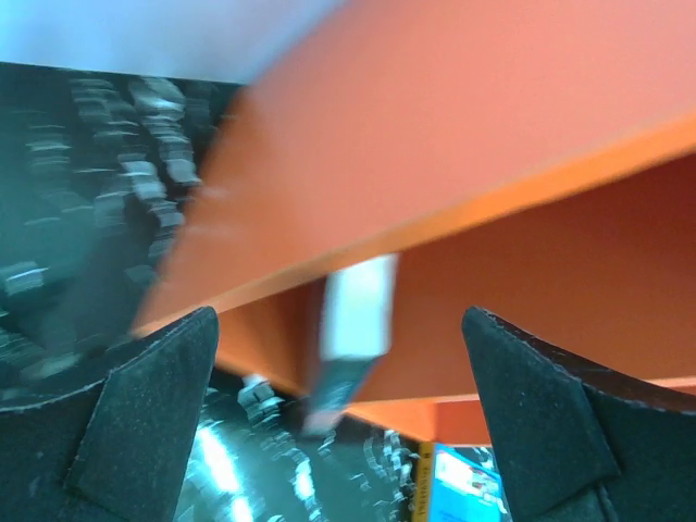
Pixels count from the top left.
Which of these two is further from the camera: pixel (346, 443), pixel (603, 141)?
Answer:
Depth comparison of pixel (346, 443) and pixel (603, 141): the farther is pixel (346, 443).
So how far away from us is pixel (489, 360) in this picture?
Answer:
The photo places pixel (489, 360) at a depth of 13cm.
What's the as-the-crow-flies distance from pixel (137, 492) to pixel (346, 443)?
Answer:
The straight-line distance between pixel (137, 492) and pixel (346, 443) is 31cm.
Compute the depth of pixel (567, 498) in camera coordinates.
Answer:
From the lens, pixel (567, 498) is about 8cm away.
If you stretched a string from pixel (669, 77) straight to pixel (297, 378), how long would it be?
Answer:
From pixel (669, 77) to pixel (297, 378) it is 31cm.
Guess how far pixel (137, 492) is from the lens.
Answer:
From where the picture was taken, pixel (137, 492) is about 9cm away.
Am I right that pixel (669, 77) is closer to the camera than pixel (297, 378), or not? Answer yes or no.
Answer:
Yes.
